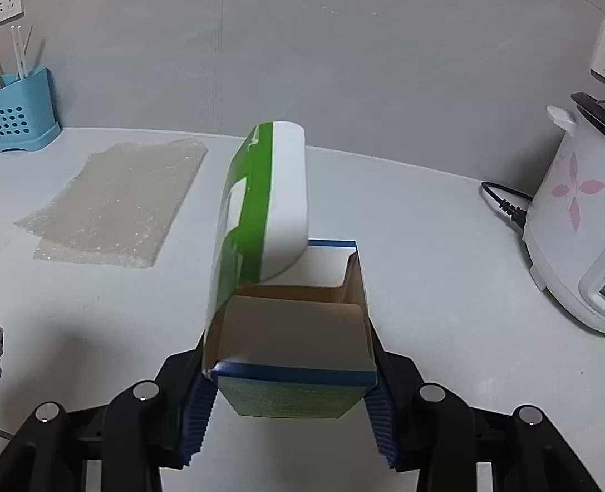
Ranking the spot at pixel x=391, y=115 and the spot at pixel x=143, y=255 by distance from the camera, which comes out farther?
spot at pixel x=391, y=115

Looking from the camera, how much further away is the spot at pixel x=235, y=53 than the spot at pixel x=52, y=396, in centimetres? Number only.
19.9

Is the spot at pixel x=204, y=394 in excess of 5 cm from the lens? True or false?
True

What's the distance from my viewpoint to the spot at pixel x=412, y=68, in centimetres? Number only.
38.3

